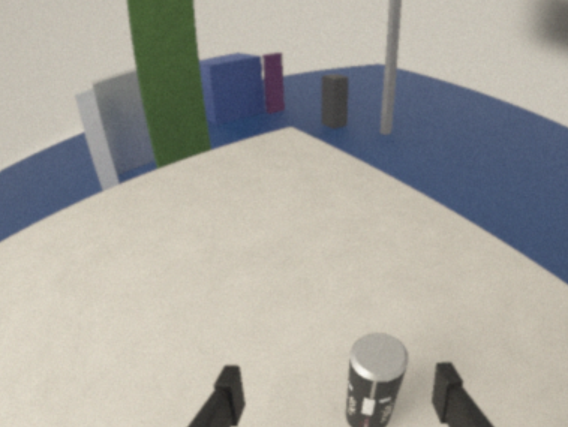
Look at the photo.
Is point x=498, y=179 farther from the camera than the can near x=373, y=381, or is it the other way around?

point x=498, y=179

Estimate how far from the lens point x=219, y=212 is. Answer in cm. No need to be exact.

76 cm

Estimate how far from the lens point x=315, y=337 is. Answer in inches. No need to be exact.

18 in

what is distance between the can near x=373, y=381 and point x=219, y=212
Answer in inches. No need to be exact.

22 in

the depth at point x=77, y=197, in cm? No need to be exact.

243 cm

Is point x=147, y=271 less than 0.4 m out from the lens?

nope

